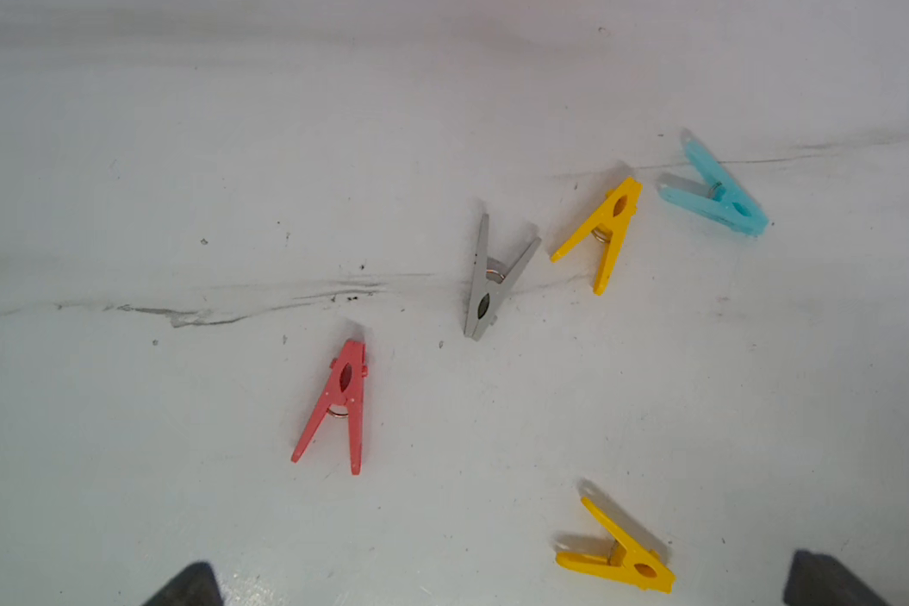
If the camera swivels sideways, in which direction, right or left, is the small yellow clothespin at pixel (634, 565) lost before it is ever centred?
left
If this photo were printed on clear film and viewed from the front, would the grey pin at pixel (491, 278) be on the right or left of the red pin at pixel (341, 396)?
right
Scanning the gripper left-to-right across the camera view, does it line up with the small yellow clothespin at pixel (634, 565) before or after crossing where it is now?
after
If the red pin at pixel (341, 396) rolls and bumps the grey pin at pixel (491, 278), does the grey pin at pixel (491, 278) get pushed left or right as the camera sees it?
right
